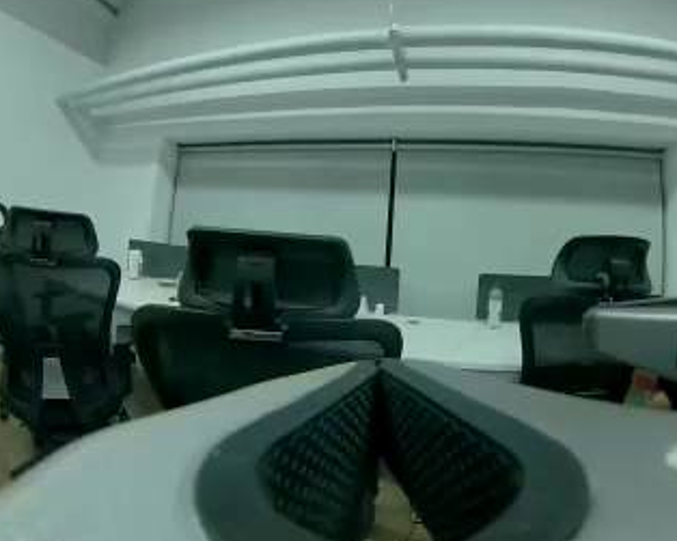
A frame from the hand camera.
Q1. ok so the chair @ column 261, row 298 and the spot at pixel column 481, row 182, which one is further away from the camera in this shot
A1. spot at pixel column 481, row 182

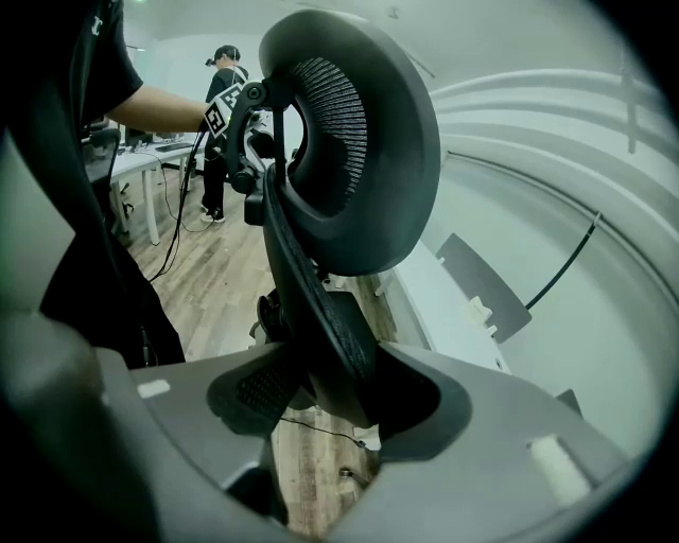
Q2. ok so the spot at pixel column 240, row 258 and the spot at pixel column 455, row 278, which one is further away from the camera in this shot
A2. spot at pixel column 240, row 258

